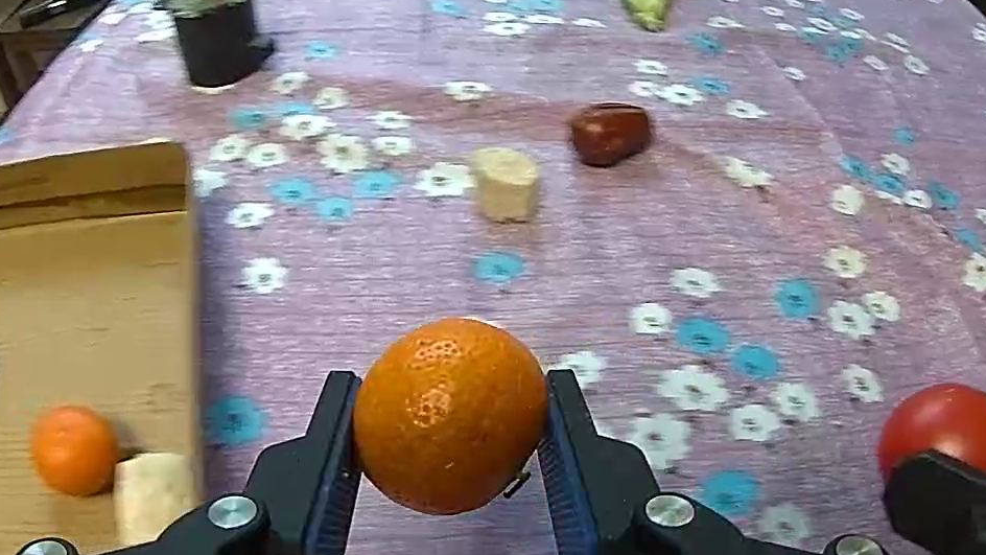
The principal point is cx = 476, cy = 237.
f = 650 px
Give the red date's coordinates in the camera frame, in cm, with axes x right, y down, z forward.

(8.2, -4.5, 31.8)

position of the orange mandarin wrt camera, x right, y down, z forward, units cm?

(0.0, 3.0, 9.8)

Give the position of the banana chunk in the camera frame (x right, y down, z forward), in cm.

(2.6, -1.8, 29.3)

